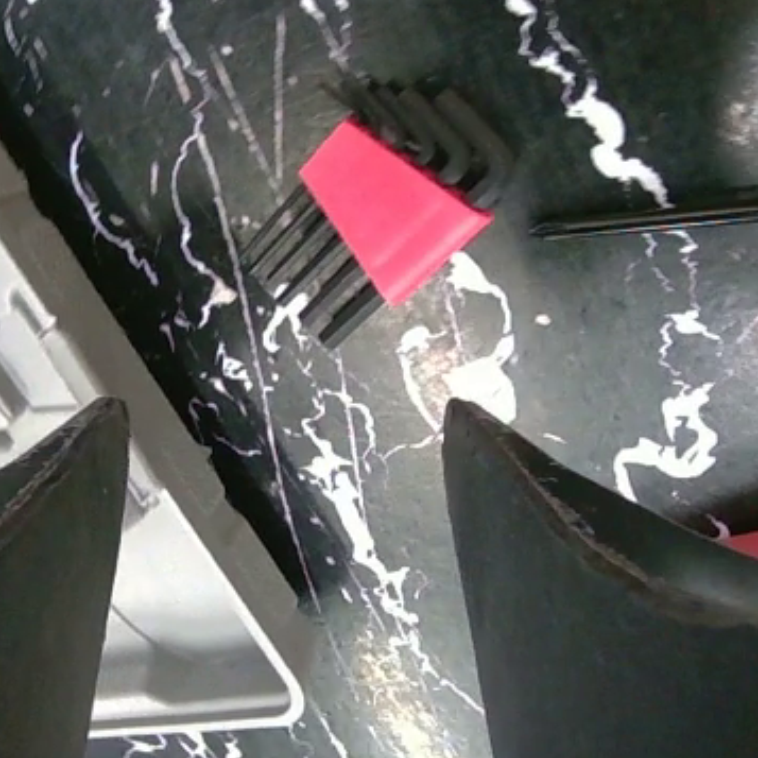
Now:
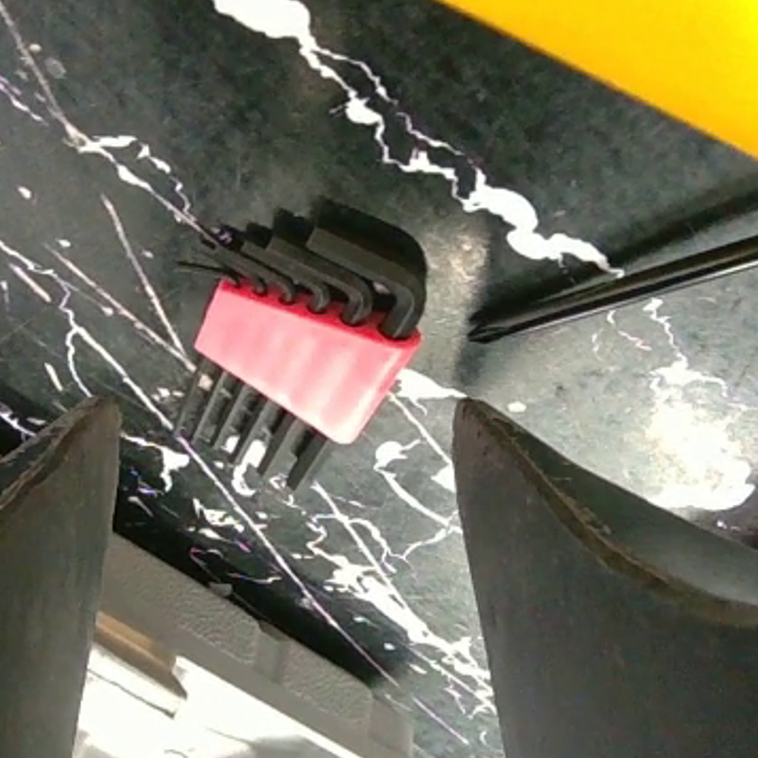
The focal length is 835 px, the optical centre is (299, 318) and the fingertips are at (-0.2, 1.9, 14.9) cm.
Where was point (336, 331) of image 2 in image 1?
[425, 190]
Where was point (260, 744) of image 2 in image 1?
[159, 644]
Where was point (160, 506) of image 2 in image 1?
[186, 342]
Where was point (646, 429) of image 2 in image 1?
[643, 374]
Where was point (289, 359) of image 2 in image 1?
[375, 205]
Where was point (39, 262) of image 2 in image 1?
[195, 62]
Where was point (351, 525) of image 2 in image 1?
[351, 409]
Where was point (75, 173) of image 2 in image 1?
out of view
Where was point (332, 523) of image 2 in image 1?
[334, 402]
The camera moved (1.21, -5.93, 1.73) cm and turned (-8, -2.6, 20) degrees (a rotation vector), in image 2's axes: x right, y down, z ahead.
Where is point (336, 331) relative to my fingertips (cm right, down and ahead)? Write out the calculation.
In image 1: (425, 190)
Lens distortion: small
Corrected for the turn = (425, 190) rotated by (8, 2.6, -20) degrees = (394, 24)
Shift in y = 24 − 331 = -307 px
Pixels from centre = 24 − 318 = -294 px
Depth = (focal length × move down − pixels from centre × move ahead) ÷ shift = (835 × (-5.93) − (-294) × 1.73) ÷ (-307) = (-4951.55 − (-508.62)) ÷ (-307) = -4442.93 ÷ (-307) = 14.5 cm
Right of the camera = (x − centre x) × depth ÷ focal length = (336 − 299) × 14.5 ÷ 835 = 0.6 cm
Down from the camera = (y − centre y) × depth ÷ focal length = (331 − 318) × 14.5 ÷ 835 = 0.2 cm
From the fingertips = (right, down, depth) − fingertips = (0.6, 0.2, 14.5) − (-0.2, 1.9, 14.9) = (0.8, -1.7, -0.4) cm
Is that point where the fingertips would close? maybe
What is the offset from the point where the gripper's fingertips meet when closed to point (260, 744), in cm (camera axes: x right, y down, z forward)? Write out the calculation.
In image 1: (159, 644)
Lens distortion: small
Corrected for the turn = (159, 644) rotated by (8, 2.6, -20) degrees = (297, 537)
Shift in y = 537 − 744 = -207 px
Pixels from centre = 537 − 318 = 219 px
Depth = (focal length × move down − pixels from centre × move ahead) ÷ shift = (835 × (-5.93) − 219 × 1.73) ÷ (-207) = (-4951.55 − 378.87) ÷ (-207) = -5330.42 ÷ (-207) = 25.8 cm
Right of the camera = (x − centre x) × depth ÷ focal length = (260 − 299) × 25.8 ÷ 835 = -1.2 cm
Down from the camera = (y − centre y) × depth ÷ focal length = (744 − 318) × 25.8 ÷ 835 = 13.2 cm
From the fingertips = (right, down, depth) − fingertips = (-1.2, 13.2, 25.8) − (-0.2, 1.9, 14.9) = (-1.0, 11.3, 10.9) cm
Is that point where the fingertips would close? no
